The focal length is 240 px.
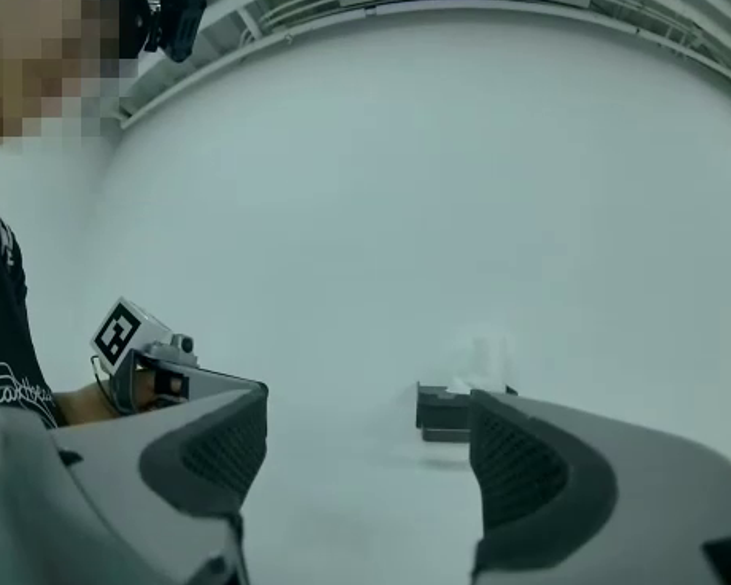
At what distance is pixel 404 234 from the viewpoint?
21.04 inches

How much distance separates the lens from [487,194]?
50.5 cm

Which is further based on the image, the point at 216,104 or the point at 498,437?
the point at 216,104

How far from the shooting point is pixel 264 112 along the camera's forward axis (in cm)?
74.7

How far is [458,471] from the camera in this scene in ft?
1.377

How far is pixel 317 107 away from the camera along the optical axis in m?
0.683

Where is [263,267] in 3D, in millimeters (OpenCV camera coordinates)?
(-273, -64, 609)

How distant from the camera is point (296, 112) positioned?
0.702 metres

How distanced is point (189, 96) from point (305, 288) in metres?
1.549

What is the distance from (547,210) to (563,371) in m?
0.361

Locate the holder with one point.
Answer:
(444, 409)

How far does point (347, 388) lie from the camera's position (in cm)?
50.4

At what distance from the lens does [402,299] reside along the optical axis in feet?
1.672

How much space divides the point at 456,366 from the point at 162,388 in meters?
0.474

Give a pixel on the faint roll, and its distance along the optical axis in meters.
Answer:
(483, 356), 0.448 meters

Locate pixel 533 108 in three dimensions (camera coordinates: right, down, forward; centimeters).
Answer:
(50.0, -53.8, 51.1)

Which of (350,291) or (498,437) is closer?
(498,437)

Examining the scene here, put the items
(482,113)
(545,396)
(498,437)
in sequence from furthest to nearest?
1. (482,113)
2. (545,396)
3. (498,437)

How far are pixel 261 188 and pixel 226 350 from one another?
48.7 cm
